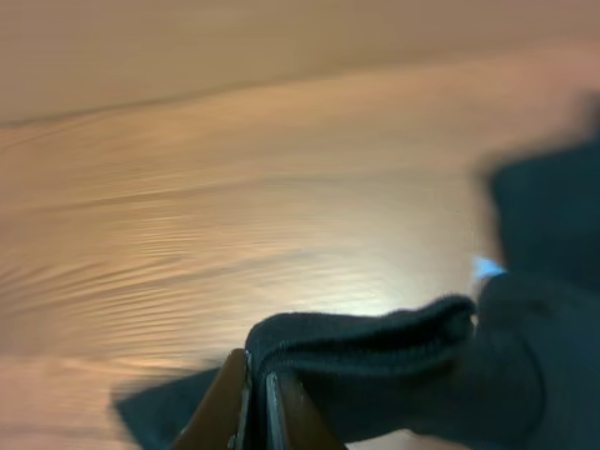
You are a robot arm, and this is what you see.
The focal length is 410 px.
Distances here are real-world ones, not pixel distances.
dist pixel (120, 119) to pixel (283, 295)? Answer: approx. 382 mm
checking depth order, pixel (111, 426) or pixel (274, 381) nearer the camera? Answer: pixel (274, 381)
please estimate depth for pixel (215, 175) Answer: approx. 529 mm
does pixel (120, 119) exceed 500 mm in distance from the camera Answer: yes
